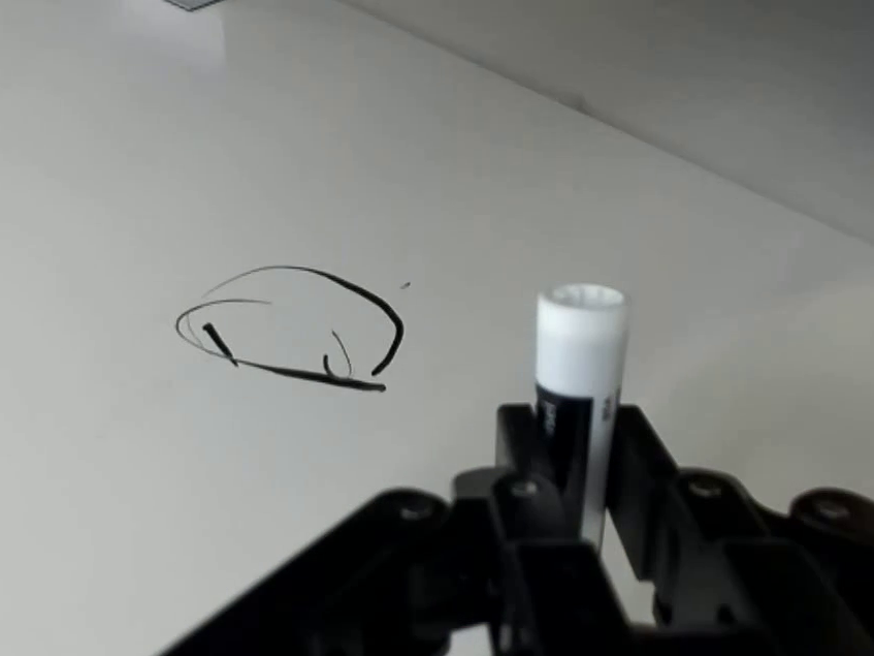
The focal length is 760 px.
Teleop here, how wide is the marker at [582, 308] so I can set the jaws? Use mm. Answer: 16 mm.
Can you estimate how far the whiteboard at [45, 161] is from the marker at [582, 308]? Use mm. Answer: 359 mm.
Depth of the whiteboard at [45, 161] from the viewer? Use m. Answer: 0.400 m.
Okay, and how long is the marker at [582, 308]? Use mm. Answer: 43 mm.
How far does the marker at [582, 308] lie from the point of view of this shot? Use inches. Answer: 5.7 in.
